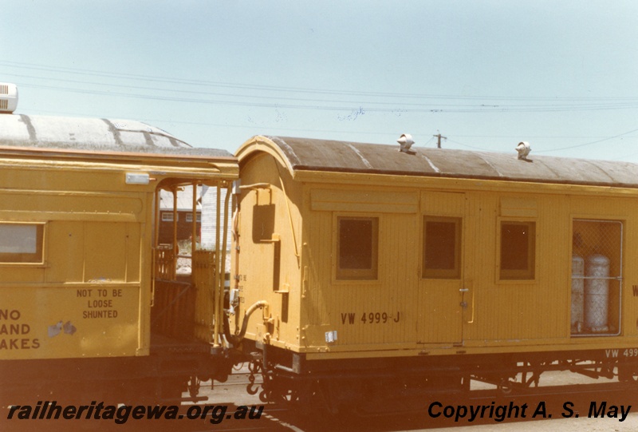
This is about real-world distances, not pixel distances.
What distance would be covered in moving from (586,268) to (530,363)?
1674mm

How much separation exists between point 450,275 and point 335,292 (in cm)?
170

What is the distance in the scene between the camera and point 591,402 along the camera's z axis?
11641mm

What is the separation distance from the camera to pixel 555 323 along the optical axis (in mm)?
10477

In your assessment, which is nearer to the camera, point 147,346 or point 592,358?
point 147,346

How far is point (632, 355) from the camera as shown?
36.3 ft

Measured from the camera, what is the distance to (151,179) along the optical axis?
8359mm

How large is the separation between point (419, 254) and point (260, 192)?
7.86ft

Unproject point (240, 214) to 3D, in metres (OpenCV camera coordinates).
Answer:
(-1.19, -0.02, 11.35)

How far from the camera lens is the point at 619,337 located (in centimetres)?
1092

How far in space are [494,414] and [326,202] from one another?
13.5ft

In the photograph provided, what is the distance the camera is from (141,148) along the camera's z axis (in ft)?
27.9

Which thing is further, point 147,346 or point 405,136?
point 405,136

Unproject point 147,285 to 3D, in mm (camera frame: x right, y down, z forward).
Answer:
(-1881, 760, 8227)

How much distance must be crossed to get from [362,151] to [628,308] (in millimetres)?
4634

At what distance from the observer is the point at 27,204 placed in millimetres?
7887

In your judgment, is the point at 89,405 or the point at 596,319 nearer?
the point at 89,405

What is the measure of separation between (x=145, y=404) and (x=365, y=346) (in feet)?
8.92

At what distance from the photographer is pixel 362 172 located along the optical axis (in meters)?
9.30

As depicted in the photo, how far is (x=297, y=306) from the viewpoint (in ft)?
29.5

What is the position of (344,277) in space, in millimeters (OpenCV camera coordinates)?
(311, 760, 9305)
